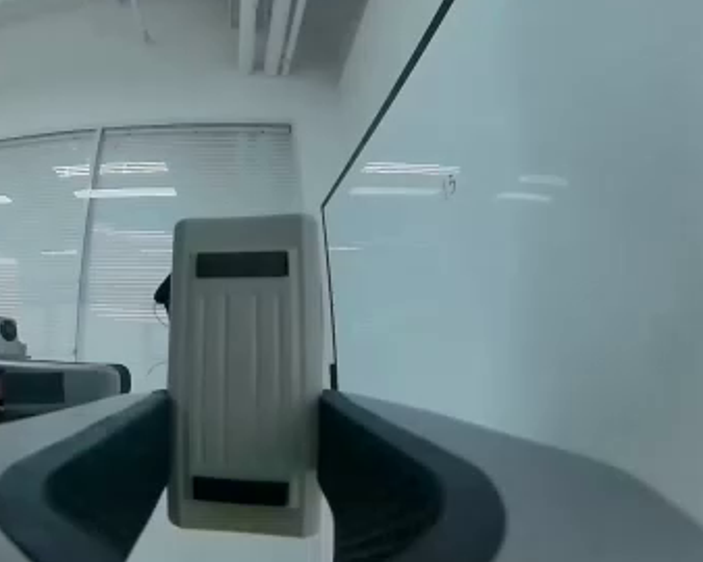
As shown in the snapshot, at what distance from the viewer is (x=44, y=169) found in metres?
1.093

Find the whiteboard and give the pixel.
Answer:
(614, 190)

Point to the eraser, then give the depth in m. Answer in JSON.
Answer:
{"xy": [246, 363], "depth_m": 0.092}

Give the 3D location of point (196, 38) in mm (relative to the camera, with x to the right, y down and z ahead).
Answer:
(-902, -1588, 1500)

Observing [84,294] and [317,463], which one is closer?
[317,463]

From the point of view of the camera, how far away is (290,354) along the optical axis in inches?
3.75

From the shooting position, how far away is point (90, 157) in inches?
47.13

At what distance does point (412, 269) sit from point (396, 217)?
0.122 metres

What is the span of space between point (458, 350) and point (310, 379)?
45.8 cm

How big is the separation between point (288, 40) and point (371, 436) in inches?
74.24

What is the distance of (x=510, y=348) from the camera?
1.343 feet

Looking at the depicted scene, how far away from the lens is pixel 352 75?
1.506 meters

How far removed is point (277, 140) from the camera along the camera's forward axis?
5.179 feet

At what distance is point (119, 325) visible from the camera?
1183 mm

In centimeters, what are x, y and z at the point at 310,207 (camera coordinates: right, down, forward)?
(-19.5, -37.4, 157.1)

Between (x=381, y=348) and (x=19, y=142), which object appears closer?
(x=381, y=348)

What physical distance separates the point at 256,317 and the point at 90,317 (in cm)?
157.1

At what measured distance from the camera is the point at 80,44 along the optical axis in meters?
1.215

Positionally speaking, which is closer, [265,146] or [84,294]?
[84,294]
